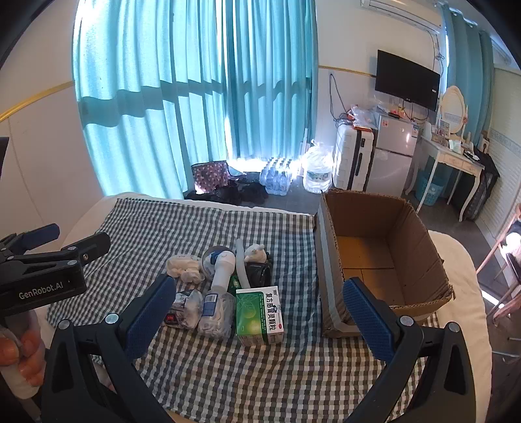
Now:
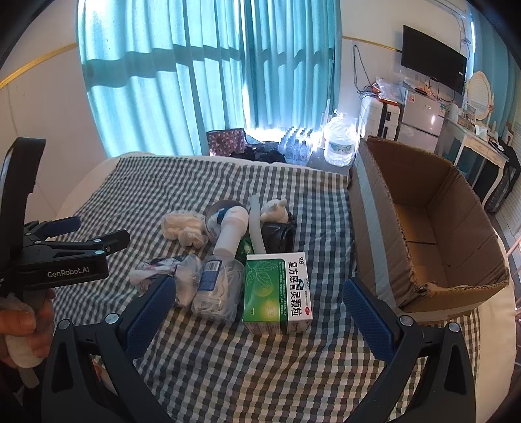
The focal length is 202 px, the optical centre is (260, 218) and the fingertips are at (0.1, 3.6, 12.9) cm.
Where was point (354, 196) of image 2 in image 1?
[317, 238]
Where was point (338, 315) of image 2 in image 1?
[307, 329]
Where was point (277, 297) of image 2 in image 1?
[259, 318]
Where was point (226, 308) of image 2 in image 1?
[223, 328]
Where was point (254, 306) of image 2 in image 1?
[243, 324]
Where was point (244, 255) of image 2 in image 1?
[234, 289]
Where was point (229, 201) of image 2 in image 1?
[219, 246]
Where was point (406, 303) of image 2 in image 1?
[346, 319]
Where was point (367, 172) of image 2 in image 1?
[324, 222]
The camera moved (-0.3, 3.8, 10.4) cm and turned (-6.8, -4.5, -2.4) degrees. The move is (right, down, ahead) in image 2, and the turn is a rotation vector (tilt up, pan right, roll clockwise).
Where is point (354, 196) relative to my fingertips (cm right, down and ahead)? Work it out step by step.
Same point in image 1: (317, 238)
Lens distortion: too large to triangulate
Depth ≈ 31.3 cm
Right of the camera ≈ 16.0 cm
Down from the camera ≈ -3.8 cm
Offset = (right, down, depth) - fingertips = (16.0, -3.8, 31.3) - (0.1, 3.6, 12.9) = (15.9, -7.4, 18.4) cm
Between the fingers? no
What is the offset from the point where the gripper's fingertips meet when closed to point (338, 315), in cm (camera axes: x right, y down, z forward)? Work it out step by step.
Same point in image 1: (307, 329)
Lens distortion: too large to triangulate
Depth ≈ 24.9 cm
Right of the camera ≈ 11.3 cm
Down from the camera ≈ 13.9 cm
Offset = (right, down, depth) - fingertips = (11.3, 13.9, 24.9) - (0.1, 3.6, 12.9) = (11.2, 10.3, 12.0) cm
Between the fingers? no
